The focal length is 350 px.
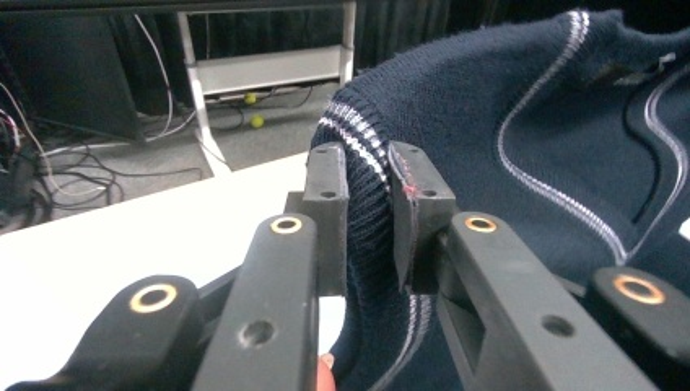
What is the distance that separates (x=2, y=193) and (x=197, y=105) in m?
0.72

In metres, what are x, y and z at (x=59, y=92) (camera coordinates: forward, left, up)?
(1.364, 1.113, 0.404)

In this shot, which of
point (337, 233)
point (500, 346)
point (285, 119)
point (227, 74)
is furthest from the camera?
point (285, 119)

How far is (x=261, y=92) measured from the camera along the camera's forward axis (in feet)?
6.56

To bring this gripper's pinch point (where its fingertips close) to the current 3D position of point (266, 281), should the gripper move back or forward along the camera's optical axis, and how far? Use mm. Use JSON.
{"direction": "back", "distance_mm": 46}

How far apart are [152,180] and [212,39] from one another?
748mm

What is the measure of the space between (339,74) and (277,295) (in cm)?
186.3

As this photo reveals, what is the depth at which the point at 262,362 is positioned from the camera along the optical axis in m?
0.05

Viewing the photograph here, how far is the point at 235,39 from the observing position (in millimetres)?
1768

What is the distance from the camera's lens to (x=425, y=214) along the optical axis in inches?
3.40

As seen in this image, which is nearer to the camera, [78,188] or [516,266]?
[516,266]

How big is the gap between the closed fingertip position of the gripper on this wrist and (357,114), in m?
0.03

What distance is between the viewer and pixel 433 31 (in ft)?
7.83

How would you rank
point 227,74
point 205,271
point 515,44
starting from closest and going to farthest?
point 515,44
point 205,271
point 227,74

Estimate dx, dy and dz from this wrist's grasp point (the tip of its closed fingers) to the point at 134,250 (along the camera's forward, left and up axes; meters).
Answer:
(0.221, 0.202, -0.055)

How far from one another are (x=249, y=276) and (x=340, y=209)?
30mm

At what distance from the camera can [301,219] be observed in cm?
8.0

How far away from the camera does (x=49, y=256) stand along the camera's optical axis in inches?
13.23

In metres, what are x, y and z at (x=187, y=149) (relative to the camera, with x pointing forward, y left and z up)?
(1.617, 0.722, 0.215)

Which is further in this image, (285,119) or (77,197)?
(285,119)

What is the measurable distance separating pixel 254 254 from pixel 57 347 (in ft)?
0.93

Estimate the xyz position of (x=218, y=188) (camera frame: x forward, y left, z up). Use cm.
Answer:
(43.6, 15.6, 1.0)

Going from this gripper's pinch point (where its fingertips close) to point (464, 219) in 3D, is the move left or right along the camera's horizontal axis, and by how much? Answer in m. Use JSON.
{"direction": "right", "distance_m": 0.023}

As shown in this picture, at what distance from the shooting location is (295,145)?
5.599 ft

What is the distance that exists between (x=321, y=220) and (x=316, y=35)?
2049 millimetres

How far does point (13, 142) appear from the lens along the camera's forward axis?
1313 mm

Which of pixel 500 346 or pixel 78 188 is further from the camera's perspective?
pixel 78 188
